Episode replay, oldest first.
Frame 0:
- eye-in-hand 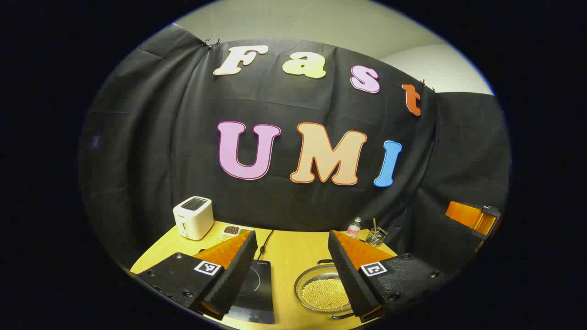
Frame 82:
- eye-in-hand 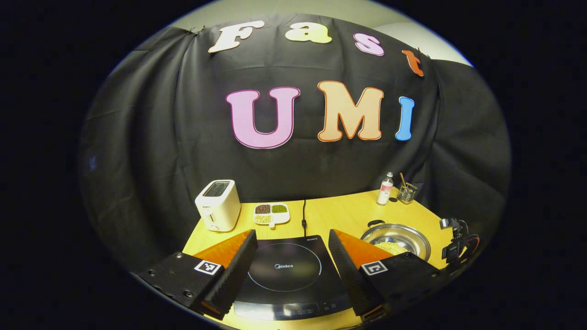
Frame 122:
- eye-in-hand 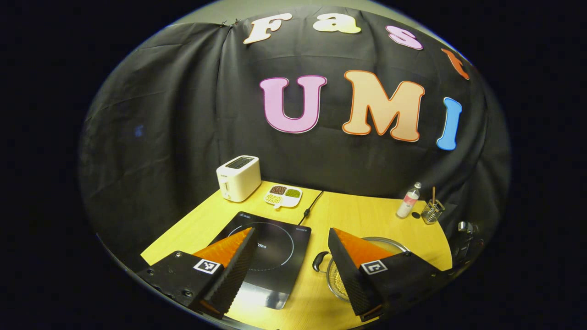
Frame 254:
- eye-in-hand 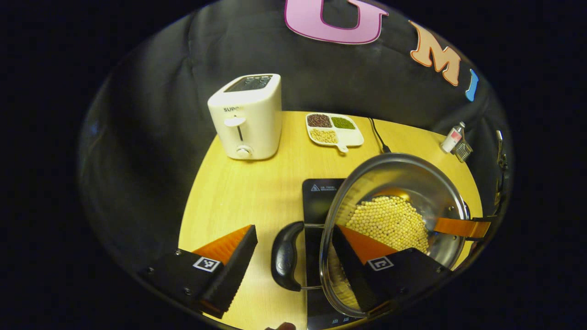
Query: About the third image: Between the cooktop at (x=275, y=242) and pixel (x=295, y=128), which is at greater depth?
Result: Pixel (x=295, y=128).
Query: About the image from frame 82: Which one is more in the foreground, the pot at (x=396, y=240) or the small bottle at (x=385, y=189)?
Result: The pot.
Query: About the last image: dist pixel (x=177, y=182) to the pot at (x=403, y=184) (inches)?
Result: 29 in.
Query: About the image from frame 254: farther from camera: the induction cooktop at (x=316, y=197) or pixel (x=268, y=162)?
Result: Pixel (x=268, y=162).
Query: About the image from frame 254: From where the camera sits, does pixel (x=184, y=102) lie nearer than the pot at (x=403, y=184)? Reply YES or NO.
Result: NO.
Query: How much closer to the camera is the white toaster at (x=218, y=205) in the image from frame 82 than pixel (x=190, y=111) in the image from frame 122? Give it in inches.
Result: 6 in.
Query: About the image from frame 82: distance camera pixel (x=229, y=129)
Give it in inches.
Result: 22 in.
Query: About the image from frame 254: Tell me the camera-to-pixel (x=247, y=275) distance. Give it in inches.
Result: 7 in.
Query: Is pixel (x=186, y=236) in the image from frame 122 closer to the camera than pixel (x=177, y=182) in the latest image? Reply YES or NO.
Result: YES.
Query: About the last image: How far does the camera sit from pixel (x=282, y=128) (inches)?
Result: 15 in.
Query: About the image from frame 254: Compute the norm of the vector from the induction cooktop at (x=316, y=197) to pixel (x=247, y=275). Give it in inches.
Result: 7 in.
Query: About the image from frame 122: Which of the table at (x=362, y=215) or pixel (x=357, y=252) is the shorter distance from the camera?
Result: Pixel (x=357, y=252).
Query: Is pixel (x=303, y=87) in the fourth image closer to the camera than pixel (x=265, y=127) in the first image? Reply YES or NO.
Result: YES.
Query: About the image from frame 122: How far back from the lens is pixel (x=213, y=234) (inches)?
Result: 16 in.
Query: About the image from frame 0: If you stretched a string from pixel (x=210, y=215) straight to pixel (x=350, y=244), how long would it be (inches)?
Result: 27 in.
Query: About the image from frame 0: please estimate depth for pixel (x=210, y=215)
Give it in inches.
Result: 24 in.
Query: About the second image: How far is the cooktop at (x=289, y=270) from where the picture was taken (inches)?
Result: 11 in.
